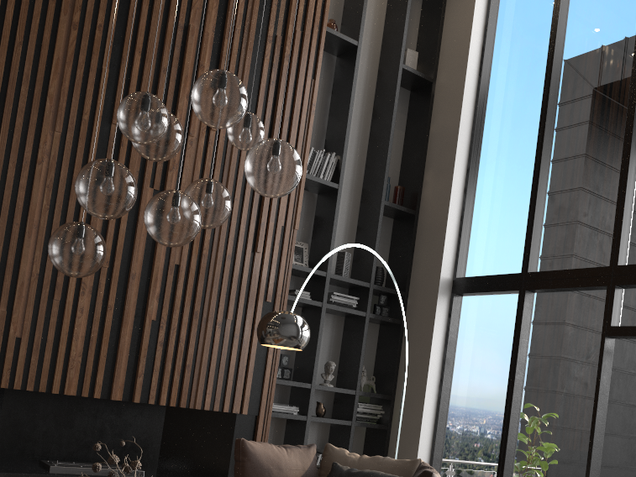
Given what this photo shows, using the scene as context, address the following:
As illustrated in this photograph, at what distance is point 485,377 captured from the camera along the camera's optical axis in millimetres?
6494

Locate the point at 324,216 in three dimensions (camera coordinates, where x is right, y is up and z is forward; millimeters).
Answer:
(63, 197, 6954)

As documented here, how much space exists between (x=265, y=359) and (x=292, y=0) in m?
3.01

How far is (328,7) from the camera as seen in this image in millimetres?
6783

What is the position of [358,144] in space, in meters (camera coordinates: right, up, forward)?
(0.40, 0.90, 7.48)

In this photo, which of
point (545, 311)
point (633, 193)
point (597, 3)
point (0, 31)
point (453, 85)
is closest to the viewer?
point (0, 31)

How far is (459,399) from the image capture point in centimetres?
668

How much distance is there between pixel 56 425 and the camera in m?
5.51

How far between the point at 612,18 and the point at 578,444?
11.5ft

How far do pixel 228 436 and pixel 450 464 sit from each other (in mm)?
2137

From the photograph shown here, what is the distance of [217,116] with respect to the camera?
2919 millimetres

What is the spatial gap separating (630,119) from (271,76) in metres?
2.87

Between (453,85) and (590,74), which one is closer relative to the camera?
(590,74)

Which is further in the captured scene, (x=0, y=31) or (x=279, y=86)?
(x=279, y=86)

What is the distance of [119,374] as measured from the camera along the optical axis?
17.5 feet

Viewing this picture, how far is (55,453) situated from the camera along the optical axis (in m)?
5.48

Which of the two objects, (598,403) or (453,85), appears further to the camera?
(453,85)

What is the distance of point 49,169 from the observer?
527cm

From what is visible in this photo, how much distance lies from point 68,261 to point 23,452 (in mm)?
2934

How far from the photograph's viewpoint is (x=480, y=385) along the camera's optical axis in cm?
651

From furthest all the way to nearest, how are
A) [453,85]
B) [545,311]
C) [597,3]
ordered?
1. [453,85]
2. [597,3]
3. [545,311]

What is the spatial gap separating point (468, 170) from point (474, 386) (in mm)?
2085

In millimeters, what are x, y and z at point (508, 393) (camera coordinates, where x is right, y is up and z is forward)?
(1619, -1305, 6096)
